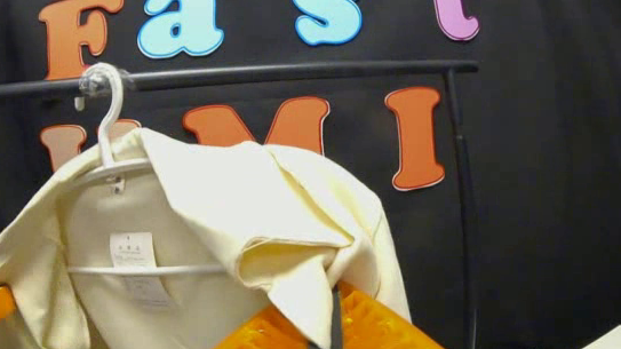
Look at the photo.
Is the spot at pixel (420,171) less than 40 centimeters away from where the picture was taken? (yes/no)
no
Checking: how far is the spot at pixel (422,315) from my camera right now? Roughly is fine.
104 centimeters
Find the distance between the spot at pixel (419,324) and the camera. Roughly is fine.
105 centimeters
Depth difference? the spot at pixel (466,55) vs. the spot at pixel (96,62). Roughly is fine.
16 centimeters
